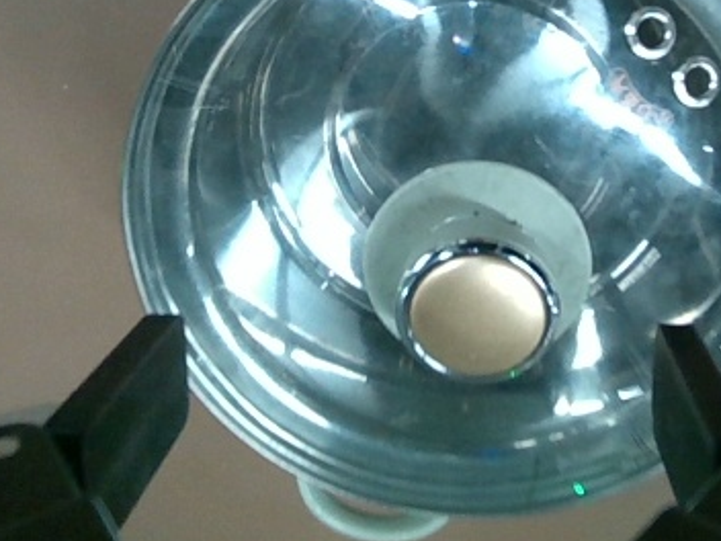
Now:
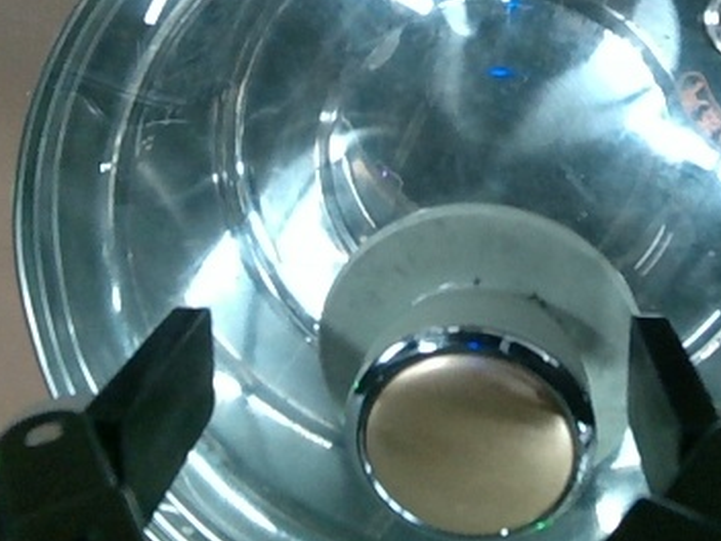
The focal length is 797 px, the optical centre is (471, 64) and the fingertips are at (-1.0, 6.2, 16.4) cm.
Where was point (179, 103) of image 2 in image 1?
[228, 95]
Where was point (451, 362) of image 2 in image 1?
[464, 262]
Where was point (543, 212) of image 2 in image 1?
[519, 164]
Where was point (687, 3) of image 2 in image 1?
[613, 3]
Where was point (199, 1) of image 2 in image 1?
[256, 19]
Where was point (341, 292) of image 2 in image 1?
[380, 225]
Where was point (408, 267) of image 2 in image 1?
[428, 205]
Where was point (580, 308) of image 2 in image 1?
[546, 229]
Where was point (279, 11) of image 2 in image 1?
[297, 21]
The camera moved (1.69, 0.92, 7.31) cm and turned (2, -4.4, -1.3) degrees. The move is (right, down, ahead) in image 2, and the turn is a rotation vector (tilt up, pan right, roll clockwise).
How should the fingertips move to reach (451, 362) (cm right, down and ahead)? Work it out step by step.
In image 1: (464, 262)
Lens distortion: small
Without the rotation = (464, 262) rotated by (-2, 4.4, 1.3) degrees = (521, 293)
Parallax in x = 521 - 451 = 70 px
Pixels from centre = 521 - 471 = 50 px
Depth = (focal length × move right - pixels from centre × move ahead) / parallax = (797 × 1.69 - 50 × 7.31) / 70 = (1346.93 - 365.5) / 70 = 981.43 / 70 = 14.0 cm
Right of the camera = (x - centre x) × depth / focal length = (451 - 471) × 14.0 / 797 = -0.4 cm
Down from the camera = (y - centre y) × depth / focal length = (362 - 64) × 14.0 / 797 = 5.2 cm
From the fingertips = (right, down, depth) - fingertips = (-0.4, 5.2, 14.0) - (-1.0, 6.2, 16.4) = (0.6, -1.0, -2.4) cm
Between the fingers? maybe
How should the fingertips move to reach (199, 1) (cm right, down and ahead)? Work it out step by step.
In image 1: (256, 19)
Lens distortion: small
Without the rotation = (256, 19) rotated by (-2, 4.4, 1.3) degrees = (321, 43)
Parallax in x = 321 - 199 = 122 px
Pixels from centre = 321 - 471 = -150 px
Depth = (focal length × move right - pixels from centre × move ahead) / parallax = (797 × 1.69 - (-150) × 7.31) / 122 = (1346.93 - (-1096.5)) / 122 = 2443.43 / 122 = 20.0 cm
Right of the camera = (x - centre x) × depth / focal length = (199 - 471) × 20.0 / 797 = -6.8 cm
Down from the camera = (y - centre y) × depth / focal length = (1 - 64) × 20.0 / 797 = -1.6 cm
From the fingertips = (right, down, depth) - fingertips = (-6.8, -1.6, 20.0) - (-1.0, 6.2, 16.4) = (-5.8, -7.8, 3.6) cm
Between the fingers? no
